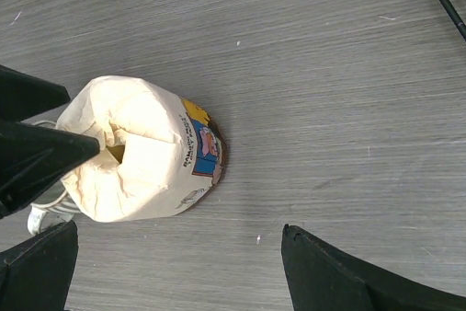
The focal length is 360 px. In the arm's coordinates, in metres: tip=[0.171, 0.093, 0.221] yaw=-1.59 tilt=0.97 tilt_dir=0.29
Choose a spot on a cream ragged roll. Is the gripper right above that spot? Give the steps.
Cream ragged roll: pixel (173, 157)
Going straight down, the gripper lands at: (268, 214)
Offset right in the picture: about -0.047 m
Offset up in the picture: about 0.043 m
Picture right, in the arm's axes = (cos(yaw), sin(yaw)) = (cos(-1.59), sin(-1.59)) = (-0.019, -1.000)
Picture up, in the arm's axes = (-sin(yaw), cos(yaw)) = (1.000, -0.019)
Move = offset right * picture right + offset up * picture up = -0.047 * (-0.019, -1.000) + 0.043 * (1.000, -0.019) = (0.044, 0.046) m
Goal = tip + move = (0.171, 0.093) + (0.044, 0.046) = (0.215, 0.139) m
Length of the move = sqrt(0.044^2 + 0.046^2) = 0.064 m
Lined up (within 0.02 m)? 0.064 >= 0.02, so no
